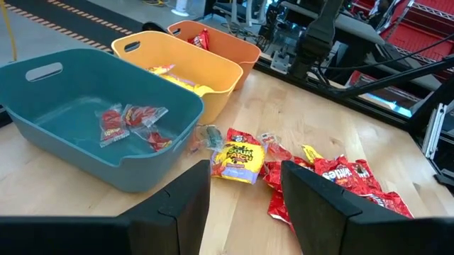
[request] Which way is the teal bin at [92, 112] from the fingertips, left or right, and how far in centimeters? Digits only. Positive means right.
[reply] -21.1
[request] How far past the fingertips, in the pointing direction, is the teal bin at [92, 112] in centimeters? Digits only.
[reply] 22.5
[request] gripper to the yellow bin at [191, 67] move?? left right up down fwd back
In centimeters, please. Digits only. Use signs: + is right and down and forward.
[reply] (-8.7, -1.5, +38.7)
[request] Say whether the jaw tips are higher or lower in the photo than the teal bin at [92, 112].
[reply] Lower
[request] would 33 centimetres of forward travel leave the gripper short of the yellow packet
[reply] No
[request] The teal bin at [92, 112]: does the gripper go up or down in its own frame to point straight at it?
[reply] down
